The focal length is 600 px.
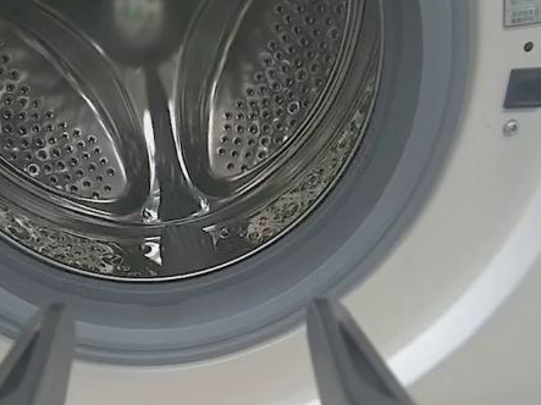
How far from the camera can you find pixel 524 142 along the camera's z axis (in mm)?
340

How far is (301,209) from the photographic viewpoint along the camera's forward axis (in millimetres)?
393

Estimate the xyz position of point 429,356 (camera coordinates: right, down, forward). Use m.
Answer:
(0.097, 0.096, 0.382)

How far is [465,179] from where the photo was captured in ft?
1.132

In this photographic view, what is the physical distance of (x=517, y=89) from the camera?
32.4 cm

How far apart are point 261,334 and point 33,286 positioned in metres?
0.141

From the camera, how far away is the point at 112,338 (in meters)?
0.346

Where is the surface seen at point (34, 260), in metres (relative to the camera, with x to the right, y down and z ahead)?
(-0.148, 0.038, 0.361)

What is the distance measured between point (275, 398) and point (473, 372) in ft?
0.408

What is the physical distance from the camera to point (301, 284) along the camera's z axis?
354mm

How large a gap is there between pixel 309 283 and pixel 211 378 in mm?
90

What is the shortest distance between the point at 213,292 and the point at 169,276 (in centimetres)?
3.7

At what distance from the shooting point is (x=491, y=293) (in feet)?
1.213

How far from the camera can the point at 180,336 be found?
1.160 ft
